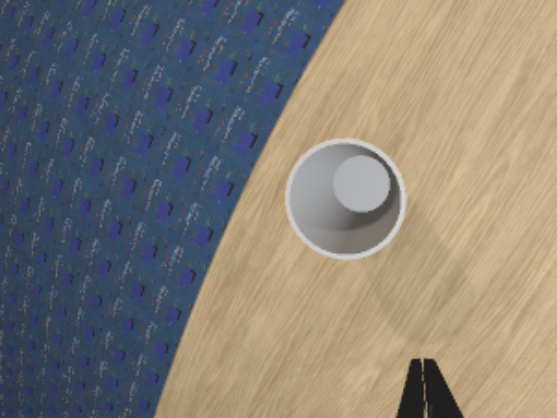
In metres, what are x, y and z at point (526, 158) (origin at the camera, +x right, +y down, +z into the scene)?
(0.187, -0.042, 0.286)

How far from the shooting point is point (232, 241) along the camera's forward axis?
37.1 centimetres

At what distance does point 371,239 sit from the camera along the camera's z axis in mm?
261

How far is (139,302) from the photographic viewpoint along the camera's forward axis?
1392 millimetres

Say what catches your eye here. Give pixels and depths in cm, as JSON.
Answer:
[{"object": "cup", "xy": [345, 198], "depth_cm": 33.1}]

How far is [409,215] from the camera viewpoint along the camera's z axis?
0.321 meters

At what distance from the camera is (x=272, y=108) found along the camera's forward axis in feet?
3.745

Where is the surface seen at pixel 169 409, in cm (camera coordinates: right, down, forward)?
(-13.1, 21.7, 43.4)

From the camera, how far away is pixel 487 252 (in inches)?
12.06

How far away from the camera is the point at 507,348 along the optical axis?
1.026 ft

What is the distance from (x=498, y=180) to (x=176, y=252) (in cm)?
113.4

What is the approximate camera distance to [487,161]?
0.971 ft
